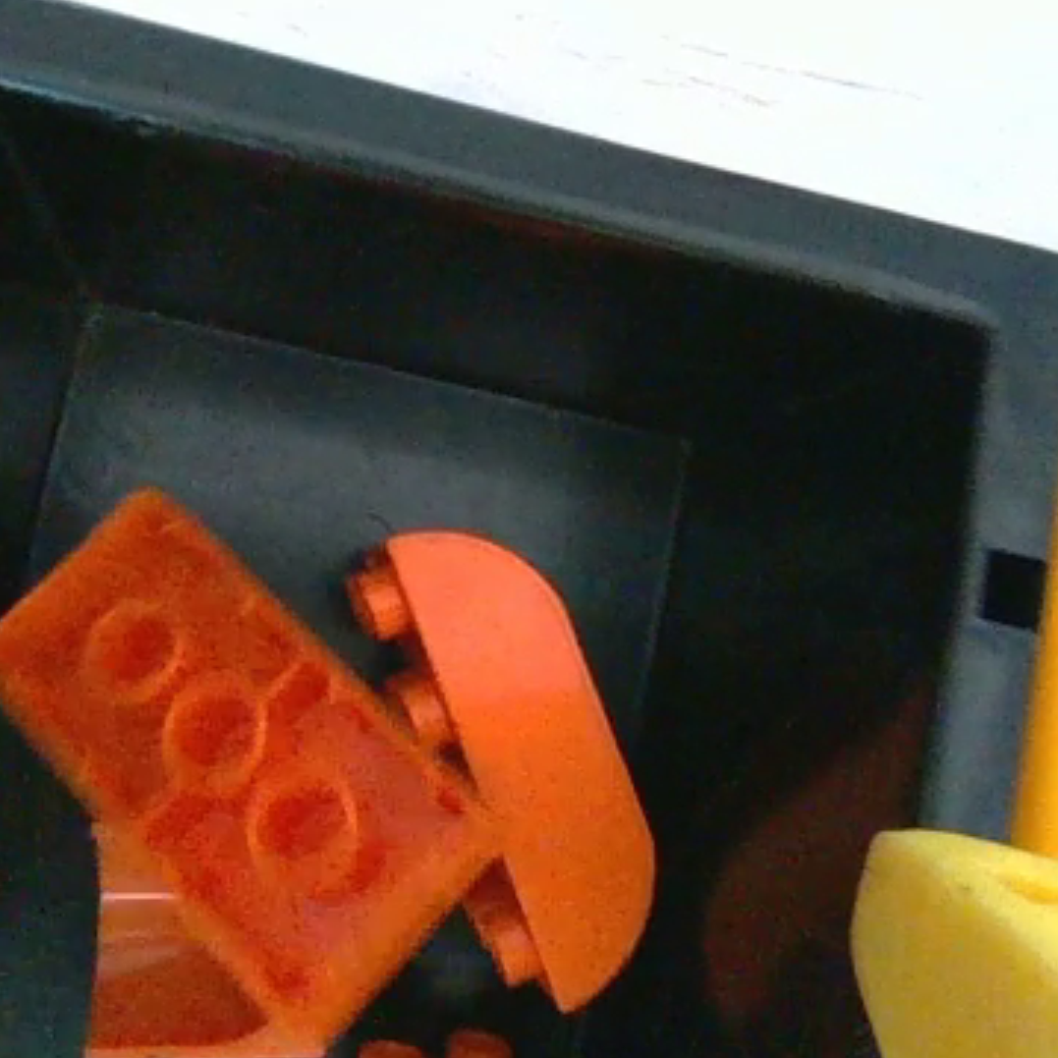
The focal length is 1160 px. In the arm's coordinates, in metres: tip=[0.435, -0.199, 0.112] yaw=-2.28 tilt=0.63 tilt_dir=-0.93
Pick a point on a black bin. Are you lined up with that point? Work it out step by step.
Black bin: pixel (428, 163)
Going straight down, the gripper lands at: (332, 822)
Error right in the picture ≈ 0.005 m
Error up in the picture ≈ 0.065 m
Picture right, in the arm's axes = (cos(yaw), sin(yaw)) = (cos(-2.28), sin(-2.28)) = (-0.651, -0.759)
Picture up, in the arm's axes = (-sin(yaw), cos(yaw)) = (0.759, -0.651)
Move = error right · picture right + error up · picture up = 0.005 · (-0.651, -0.759) + 0.065 · (0.759, -0.651) = (0.046, -0.046) m
Target = tip + move = (0.435, -0.199) + (0.046, -0.046) = (0.481, -0.245) m
Distance to move = √(0.046² + (-0.046)²) = 0.065 m
Lined up (within 0.02 m)? 0.065 ≥ 0.02, so no
